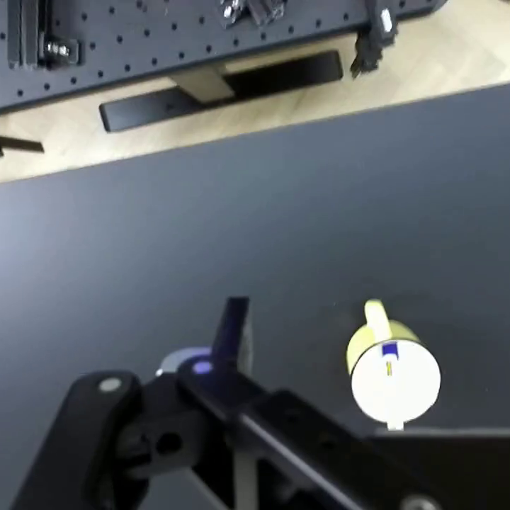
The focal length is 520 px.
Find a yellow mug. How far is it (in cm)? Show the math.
Position in the image: (416, 385)
Endpoints: (354, 398), (416, 336)
Span in pixels = √((416 − 354)² + (398 − 336)²) = 88 px
Physical span ≈ 9.4 cm
Distance from the camera = focal length × physical span / span in pixels = 520 × 9.4 / 88 = 55.5 cm
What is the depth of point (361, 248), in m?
0.602
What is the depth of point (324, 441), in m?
0.085
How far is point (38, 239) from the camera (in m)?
0.595
